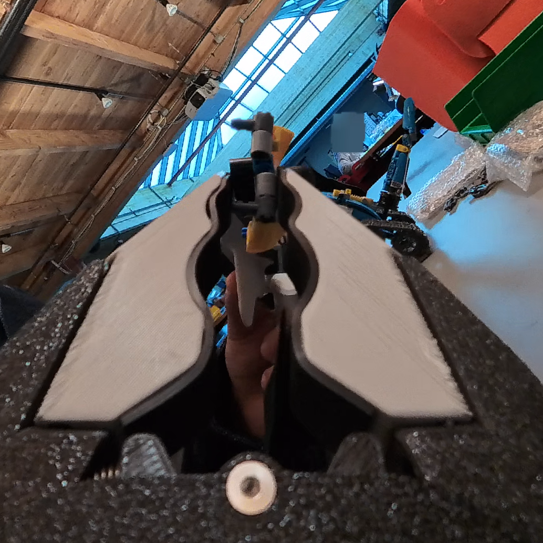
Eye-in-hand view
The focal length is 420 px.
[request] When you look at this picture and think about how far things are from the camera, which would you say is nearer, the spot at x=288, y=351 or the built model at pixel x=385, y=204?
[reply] the spot at x=288, y=351
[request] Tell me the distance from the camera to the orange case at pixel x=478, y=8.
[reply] 0.647 metres
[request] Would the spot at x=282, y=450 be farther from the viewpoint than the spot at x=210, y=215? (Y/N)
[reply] Y
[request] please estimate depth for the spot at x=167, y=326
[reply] 0.079 metres
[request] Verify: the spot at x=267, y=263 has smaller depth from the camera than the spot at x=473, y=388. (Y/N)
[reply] N
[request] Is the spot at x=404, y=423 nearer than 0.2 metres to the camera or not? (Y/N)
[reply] Y
